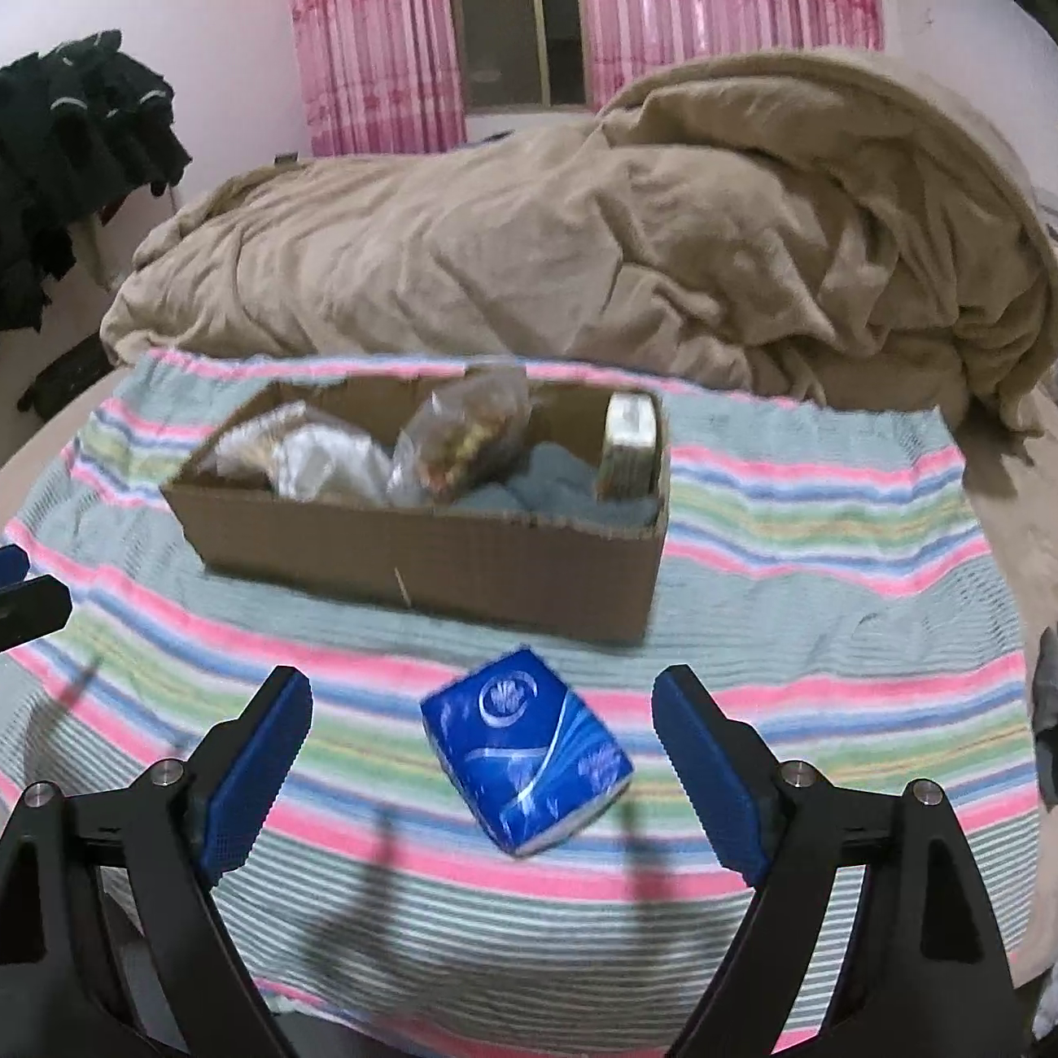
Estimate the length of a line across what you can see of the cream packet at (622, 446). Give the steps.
Real span ≈ 2.7 cm
Endpoints: (602, 445), (660, 450)
Span in pixels = √((660 - 602)² + (450 - 445)²) = 58 px
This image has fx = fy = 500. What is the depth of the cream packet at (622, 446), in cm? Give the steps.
Depth = focal length · real span / span in pixels = 500 · 2.7 / 58 = 23.3 cm
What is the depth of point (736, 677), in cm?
19.9
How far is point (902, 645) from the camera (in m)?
0.199
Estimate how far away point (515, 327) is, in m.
0.387
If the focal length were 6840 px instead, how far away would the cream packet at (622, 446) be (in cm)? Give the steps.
Depth = focal length · real span / span in pixels = 6840 · 2.7 / 58 = 318.4 cm
